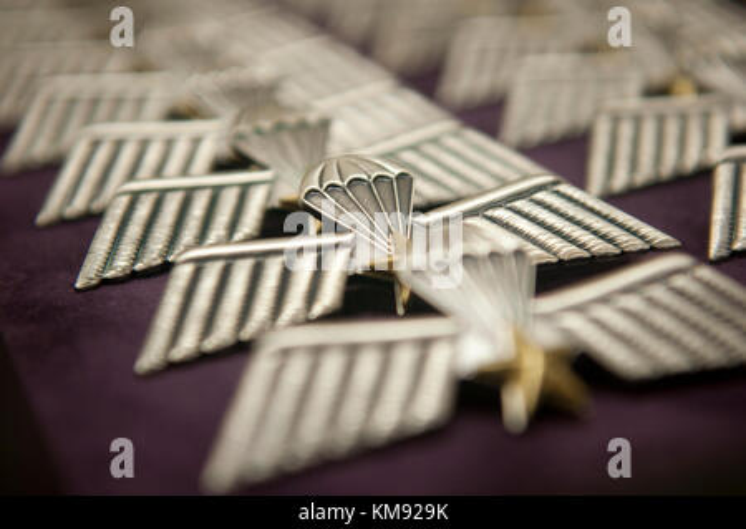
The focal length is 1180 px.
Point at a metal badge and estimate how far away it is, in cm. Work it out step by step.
Location: (385, 377)
Edges: (213, 450), (528, 324)
Size in pixels = √((528 - 213)² + (450 - 324)²) = 339 px
Actual size ≈ 4.2 cm
Distance from the camera = focal length × actual size / size in pixels = 1180 × 4.2 / 339 = 14.6 cm
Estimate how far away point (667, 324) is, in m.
0.152
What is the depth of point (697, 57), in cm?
22.2
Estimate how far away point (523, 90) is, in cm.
22.1
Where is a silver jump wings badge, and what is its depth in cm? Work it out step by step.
Location: (173, 221)
Edges: (80, 271), (272, 179)
Size in pixels = √((272 - 80)² + (271 - 179)²) = 213 px
Actual size ≈ 3.1 cm
Distance from the camera = focal length × actual size / size in pixels = 1180 × 3.1 / 213 = 17.2 cm
